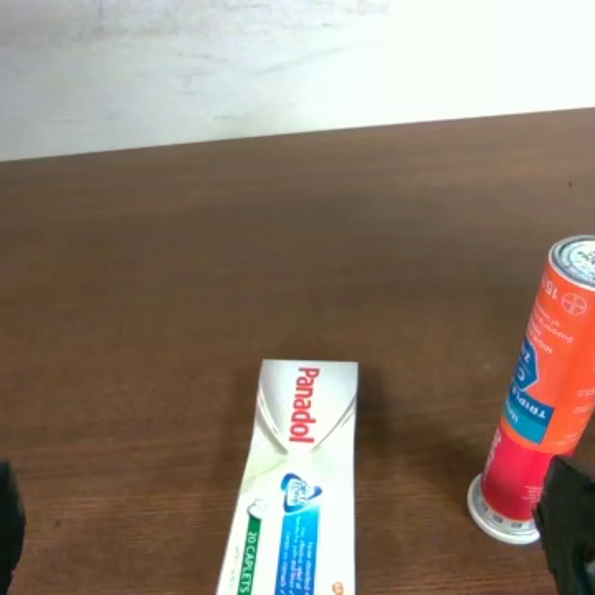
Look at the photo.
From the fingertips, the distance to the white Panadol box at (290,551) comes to 12.5 centimeters.
